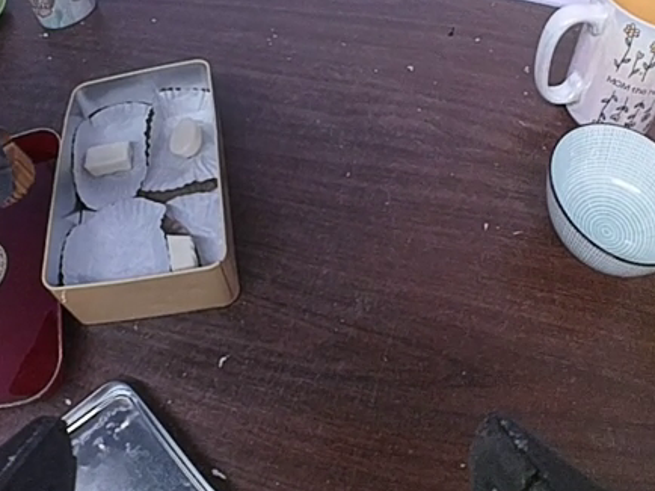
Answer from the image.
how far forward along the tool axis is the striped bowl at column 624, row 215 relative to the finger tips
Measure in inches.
7.9
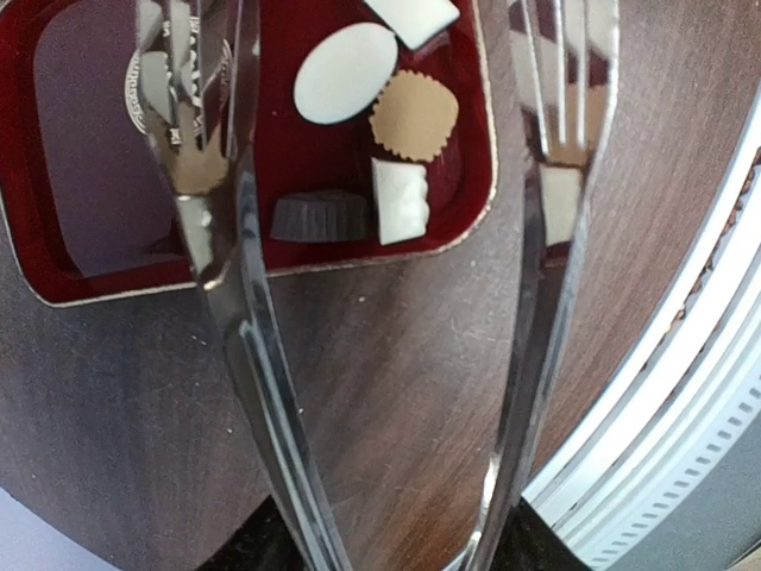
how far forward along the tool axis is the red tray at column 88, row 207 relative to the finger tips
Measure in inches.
3.8
